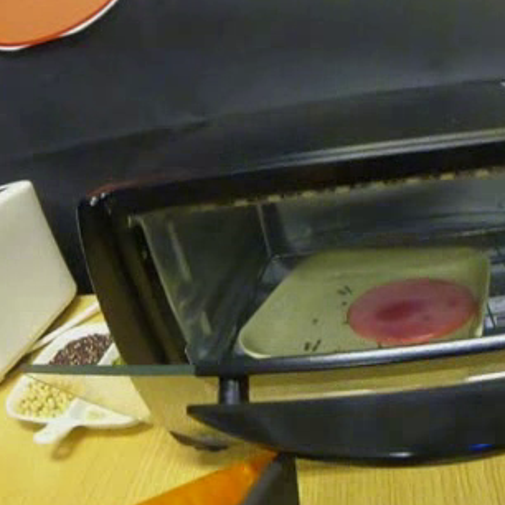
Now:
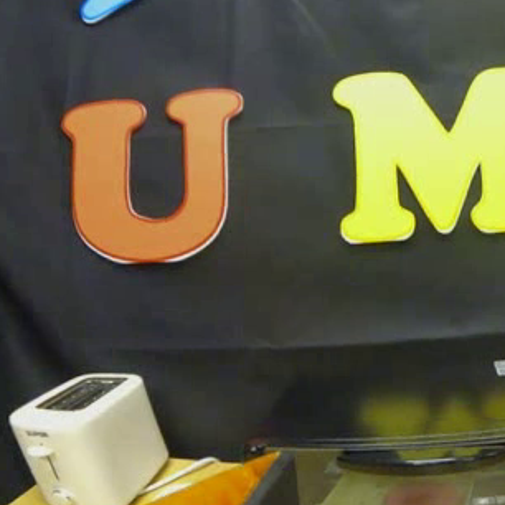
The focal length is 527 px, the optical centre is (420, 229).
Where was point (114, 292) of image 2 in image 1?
[7, 90]
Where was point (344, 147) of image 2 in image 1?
out of view
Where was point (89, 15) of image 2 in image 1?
out of view
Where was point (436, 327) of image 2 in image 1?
[411, 83]
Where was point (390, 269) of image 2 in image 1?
[348, 10]
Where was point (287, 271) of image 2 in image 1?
[216, 21]
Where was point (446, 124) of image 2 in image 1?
out of view
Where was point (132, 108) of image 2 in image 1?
out of view
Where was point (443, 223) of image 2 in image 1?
out of view
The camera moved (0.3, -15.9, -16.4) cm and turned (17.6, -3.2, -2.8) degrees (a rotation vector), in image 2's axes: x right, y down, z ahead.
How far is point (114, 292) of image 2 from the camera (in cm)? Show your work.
Match in image 1: (7, 90)
Lens distortion: too large to triangulate
Estimated depth ≈ 68.7 cm
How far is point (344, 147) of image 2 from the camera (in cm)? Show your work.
Match in image 1: out of view, so can't triangulate
Estimated depth ≈ 73.1 cm
